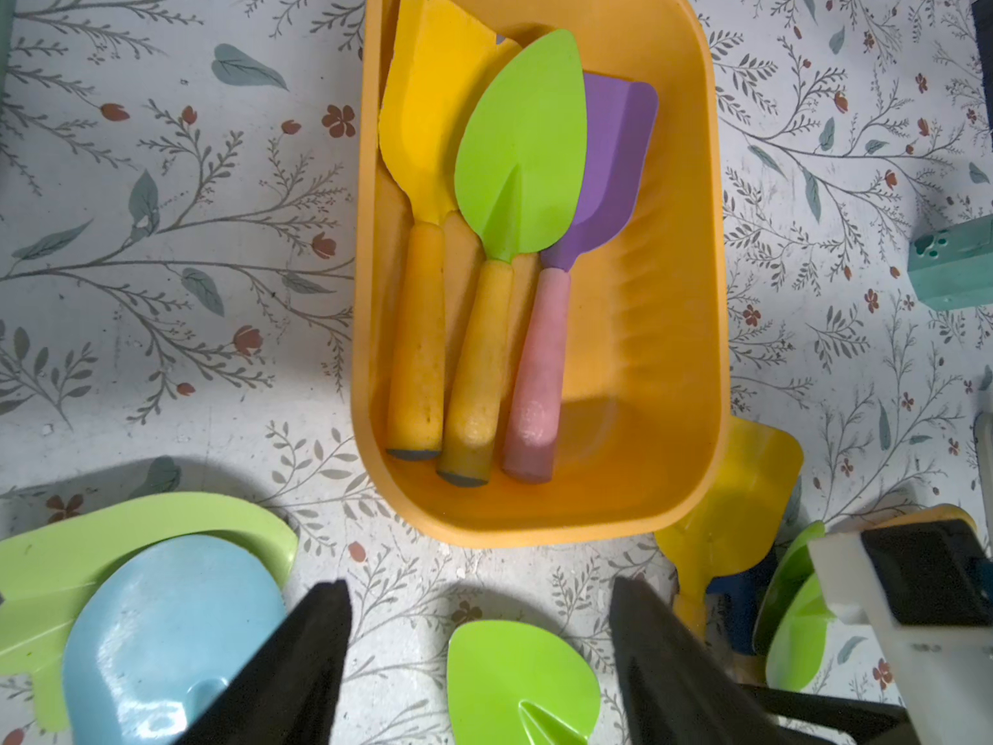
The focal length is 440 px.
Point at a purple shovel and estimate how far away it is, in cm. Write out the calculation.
Location: (619, 101)
Edge pixels: (526, 481), (624, 80)
Size in pixels = sqrt((624 - 526)^2 + (481 - 80)^2) = 413 px
Physical size: about 20.1 cm
Distance = focal length * physical size / size in pixels = 440 * 20.1 / 413 = 21.4 cm
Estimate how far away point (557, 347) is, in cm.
21.6
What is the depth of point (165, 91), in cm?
19.0
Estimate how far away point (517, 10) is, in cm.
22.0
